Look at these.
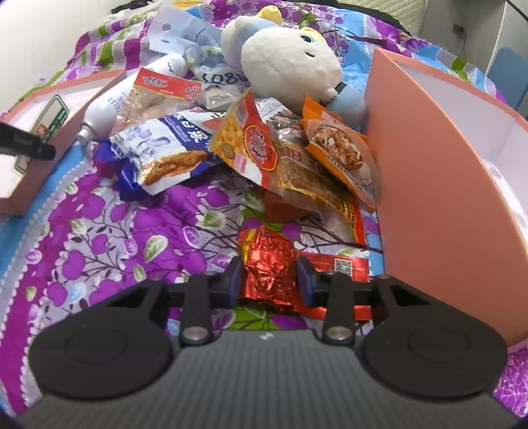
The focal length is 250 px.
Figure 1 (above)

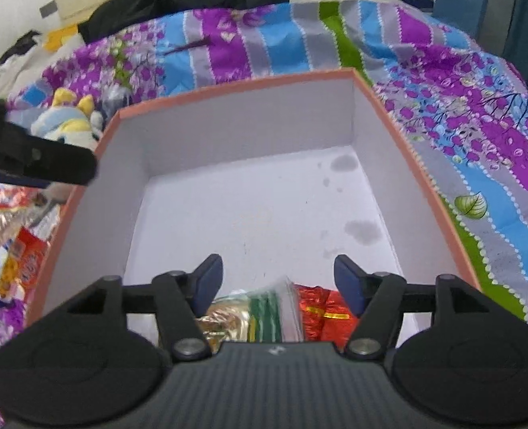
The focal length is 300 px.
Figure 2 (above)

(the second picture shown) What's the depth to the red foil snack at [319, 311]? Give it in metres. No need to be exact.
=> 0.25 m
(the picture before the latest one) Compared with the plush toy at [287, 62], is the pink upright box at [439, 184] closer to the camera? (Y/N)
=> Y
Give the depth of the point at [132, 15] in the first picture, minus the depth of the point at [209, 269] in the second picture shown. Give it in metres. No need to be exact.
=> 0.61 m
